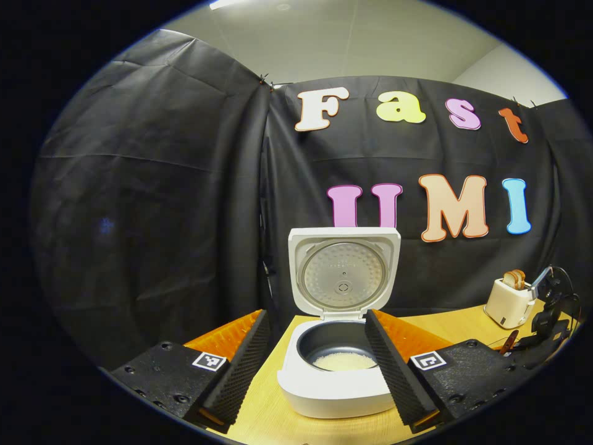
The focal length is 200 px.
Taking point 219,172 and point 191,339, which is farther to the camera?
point 219,172

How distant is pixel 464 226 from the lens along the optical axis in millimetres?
583

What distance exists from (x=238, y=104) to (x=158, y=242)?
70.9 cm

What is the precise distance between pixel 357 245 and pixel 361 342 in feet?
0.95

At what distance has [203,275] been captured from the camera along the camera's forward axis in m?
0.57

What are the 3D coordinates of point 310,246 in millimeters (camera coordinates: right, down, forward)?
(28, 57, 402)

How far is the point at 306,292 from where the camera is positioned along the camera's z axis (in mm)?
433

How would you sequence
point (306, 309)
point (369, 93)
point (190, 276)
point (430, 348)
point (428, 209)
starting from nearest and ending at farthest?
1. point (430, 348)
2. point (306, 309)
3. point (190, 276)
4. point (428, 209)
5. point (369, 93)

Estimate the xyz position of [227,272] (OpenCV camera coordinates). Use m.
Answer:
(-0.264, 0.209, 0.690)

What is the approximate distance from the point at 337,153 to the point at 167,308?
2.965 feet

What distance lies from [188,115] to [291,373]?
780 mm

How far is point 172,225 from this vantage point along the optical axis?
1.562ft

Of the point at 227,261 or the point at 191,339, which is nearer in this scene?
the point at 191,339

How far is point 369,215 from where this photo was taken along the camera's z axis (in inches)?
30.22

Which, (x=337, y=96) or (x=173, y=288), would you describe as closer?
(x=173, y=288)

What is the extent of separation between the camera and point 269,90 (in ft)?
2.99

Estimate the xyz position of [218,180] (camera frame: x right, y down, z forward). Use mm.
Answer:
(-279, -168, 655)

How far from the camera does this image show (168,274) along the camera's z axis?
0.45 metres

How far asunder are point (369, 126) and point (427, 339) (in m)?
0.90

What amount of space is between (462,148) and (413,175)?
296 mm

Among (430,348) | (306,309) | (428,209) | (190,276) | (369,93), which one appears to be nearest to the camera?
(430,348)

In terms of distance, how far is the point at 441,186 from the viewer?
61.1 cm

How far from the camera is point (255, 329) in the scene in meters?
0.11
